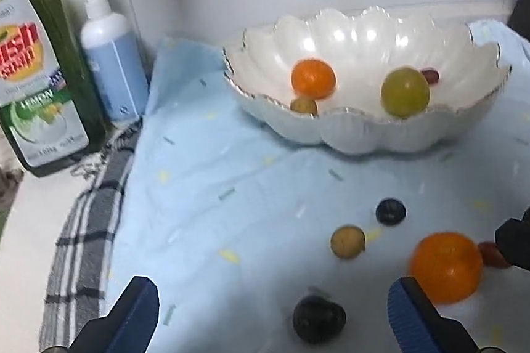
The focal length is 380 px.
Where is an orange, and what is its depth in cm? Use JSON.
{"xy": [446, 262], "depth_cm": 19.5}
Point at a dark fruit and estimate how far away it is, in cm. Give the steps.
Location: (319, 321)
Edge pixels: (306, 342), (328, 299)
Apparent size = sqrt((328 - 306)**2 + (342 - 299)**2) = 48 px
True size ~ 2.6 cm
Depth = focal length * true size / apparent size = 380 * 2.6 / 48 = 20.6 cm
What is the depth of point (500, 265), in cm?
21.4
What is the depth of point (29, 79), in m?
0.308
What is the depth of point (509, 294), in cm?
20.0
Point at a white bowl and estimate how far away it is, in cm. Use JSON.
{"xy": [367, 45], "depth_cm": 45.1}
